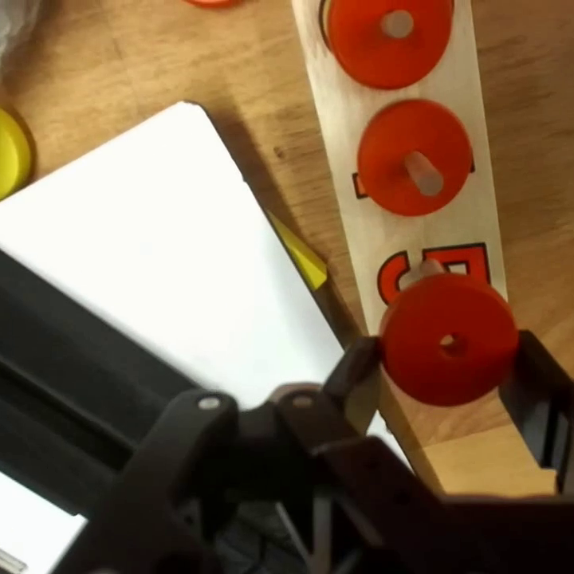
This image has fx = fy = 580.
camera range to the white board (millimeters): 195
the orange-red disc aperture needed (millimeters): 36
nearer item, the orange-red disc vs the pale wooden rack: orange-red disc
